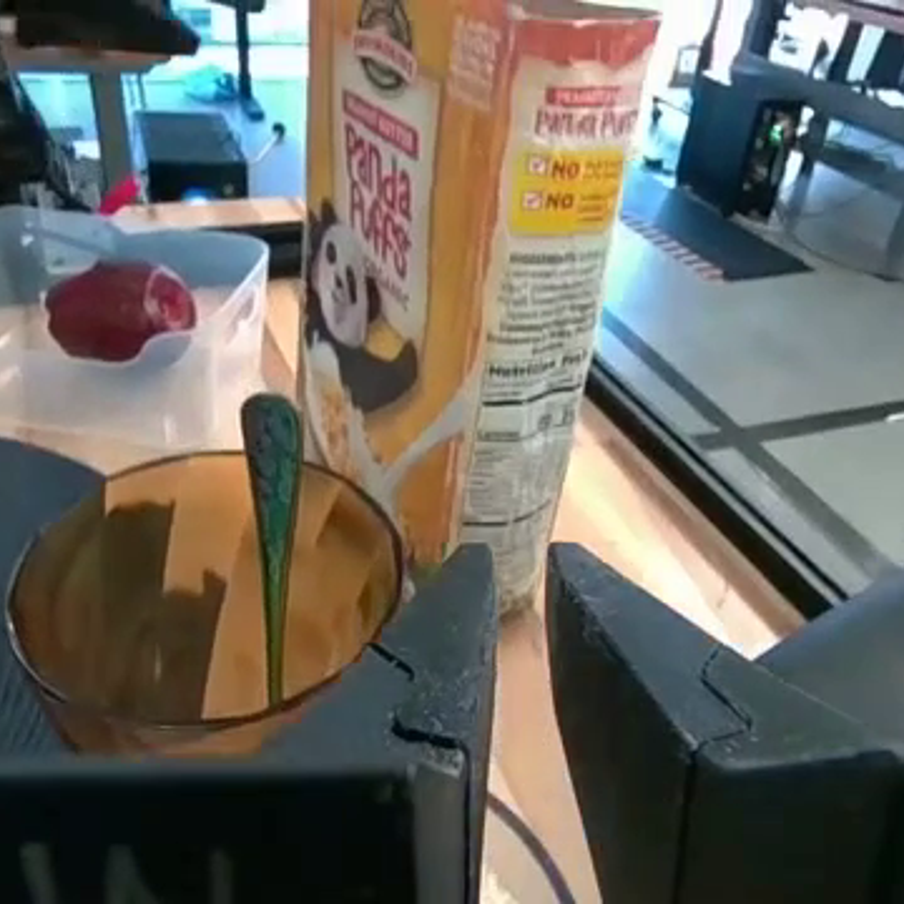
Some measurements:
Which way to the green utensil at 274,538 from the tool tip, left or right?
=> left
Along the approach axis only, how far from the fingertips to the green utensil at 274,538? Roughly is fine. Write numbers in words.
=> one hundred ten millimetres
